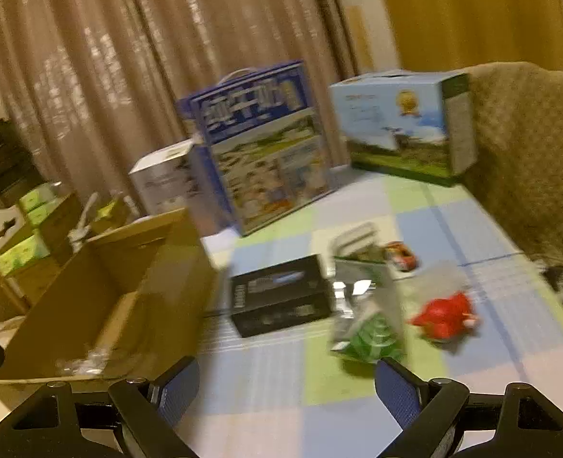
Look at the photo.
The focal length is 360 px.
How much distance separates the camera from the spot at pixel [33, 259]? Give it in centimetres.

The spot at pixel [33, 259] sits about 113.8 centimetres away.

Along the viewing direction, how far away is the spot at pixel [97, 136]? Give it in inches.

I'd say 67.0 inches.

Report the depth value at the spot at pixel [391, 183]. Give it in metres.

0.710 metres, roughly.

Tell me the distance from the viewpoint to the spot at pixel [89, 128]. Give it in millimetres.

Somewhere near 1683 millimetres.

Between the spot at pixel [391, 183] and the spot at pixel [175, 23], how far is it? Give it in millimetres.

I get 1366 millimetres.

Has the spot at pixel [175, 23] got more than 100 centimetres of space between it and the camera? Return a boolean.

True

